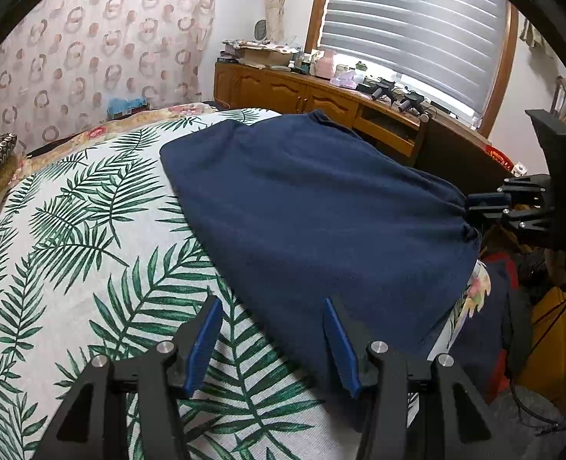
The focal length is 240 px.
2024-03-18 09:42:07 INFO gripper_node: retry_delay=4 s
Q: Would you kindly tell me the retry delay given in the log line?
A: 4 s
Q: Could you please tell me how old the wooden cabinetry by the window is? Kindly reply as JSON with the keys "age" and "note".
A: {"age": null, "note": "The photo can't show how old the wooden cabinetry is."}
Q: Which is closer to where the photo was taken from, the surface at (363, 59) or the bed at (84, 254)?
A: Looks like the bed at (84, 254).
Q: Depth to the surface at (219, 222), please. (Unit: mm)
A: Estimated at 187 mm.
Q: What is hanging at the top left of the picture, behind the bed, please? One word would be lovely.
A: Curtain
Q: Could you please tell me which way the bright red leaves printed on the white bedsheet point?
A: The leaves printed on the white sheet are green, not red, and they point in various directions.
